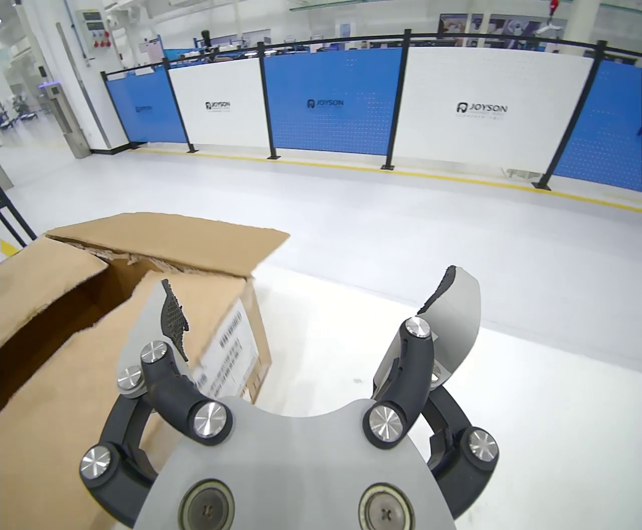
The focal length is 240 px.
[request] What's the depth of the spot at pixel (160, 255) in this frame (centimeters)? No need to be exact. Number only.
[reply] 25
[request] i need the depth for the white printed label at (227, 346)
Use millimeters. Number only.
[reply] 203
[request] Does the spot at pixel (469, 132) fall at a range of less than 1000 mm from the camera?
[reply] no
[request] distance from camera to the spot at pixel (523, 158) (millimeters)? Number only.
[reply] 2100
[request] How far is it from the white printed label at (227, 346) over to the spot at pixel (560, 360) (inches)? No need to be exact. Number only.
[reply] 17
